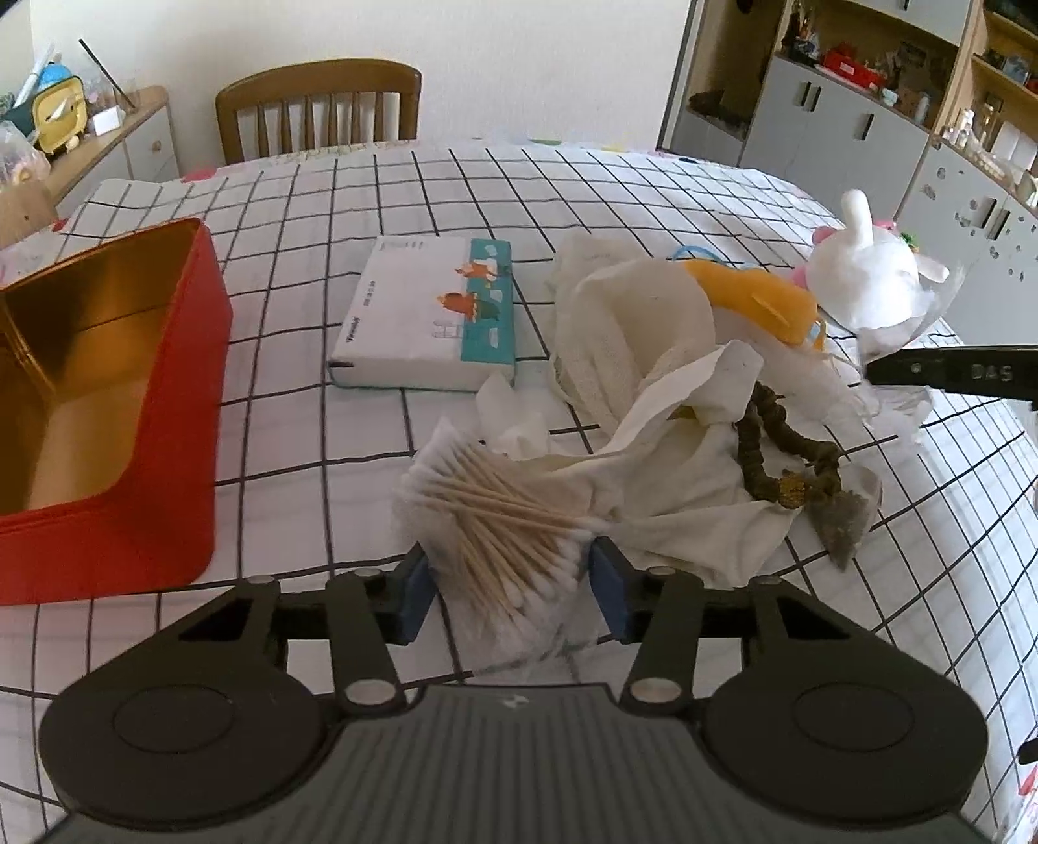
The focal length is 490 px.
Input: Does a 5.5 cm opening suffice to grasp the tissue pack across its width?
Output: no
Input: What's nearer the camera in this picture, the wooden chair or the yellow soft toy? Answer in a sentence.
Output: Between the wooden chair and the yellow soft toy, the lens is nearest to the yellow soft toy.
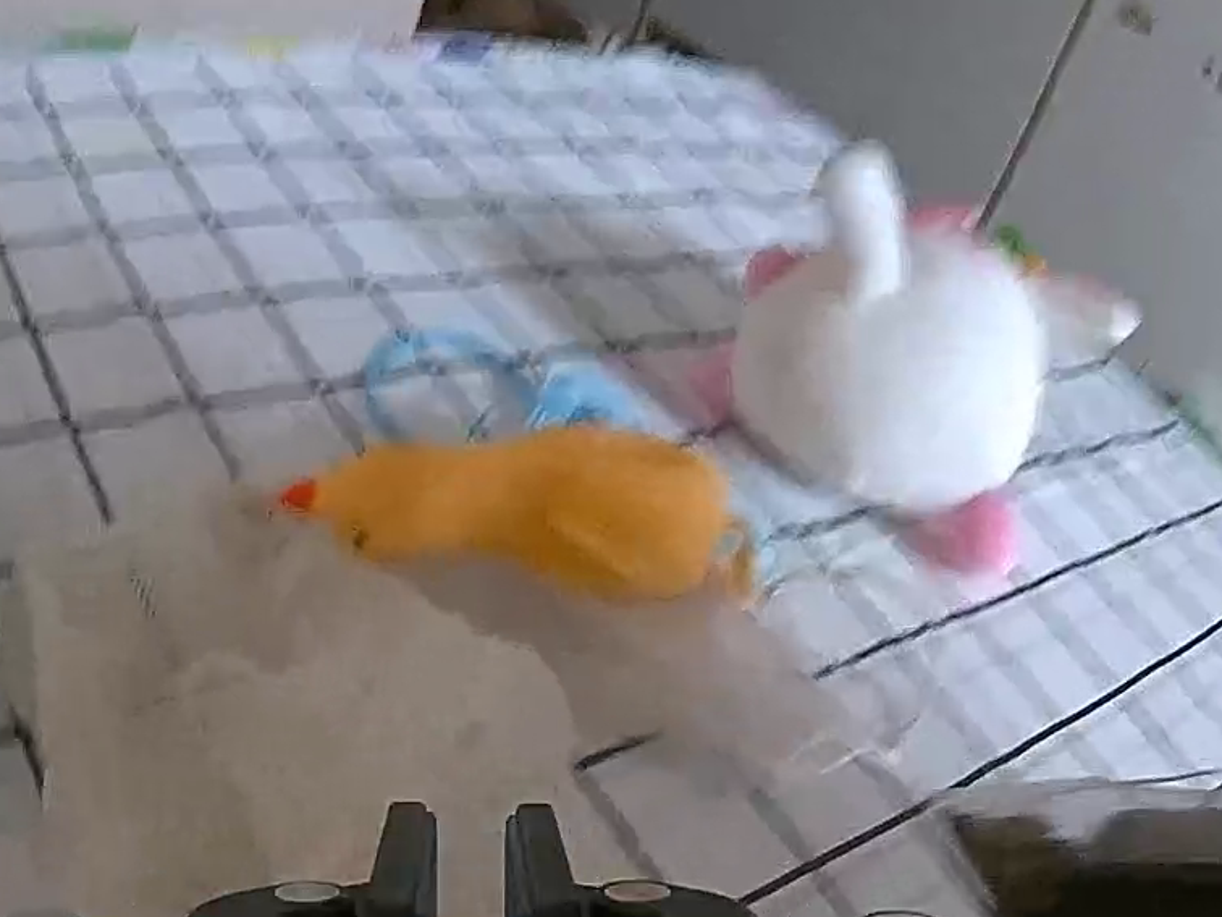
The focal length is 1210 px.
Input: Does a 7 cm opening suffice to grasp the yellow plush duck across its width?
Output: yes
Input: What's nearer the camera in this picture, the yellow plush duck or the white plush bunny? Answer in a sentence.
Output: Between the yellow plush duck and the white plush bunny, the lens is nearest to the yellow plush duck.
